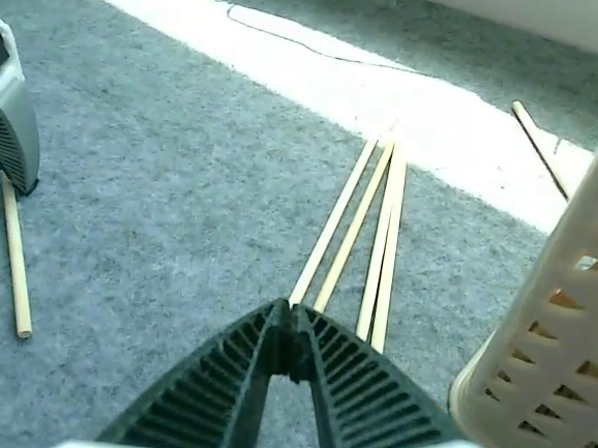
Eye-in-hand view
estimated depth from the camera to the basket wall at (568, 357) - 11.9 centimeters.
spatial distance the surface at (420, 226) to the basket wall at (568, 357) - 14.1 centimeters.
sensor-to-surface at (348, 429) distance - 8.3 centimeters.
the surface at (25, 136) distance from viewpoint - 24.7 centimeters.
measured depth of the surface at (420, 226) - 25.5 centimeters.
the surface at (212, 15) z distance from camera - 42.2 centimeters.
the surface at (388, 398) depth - 9.0 centimeters.
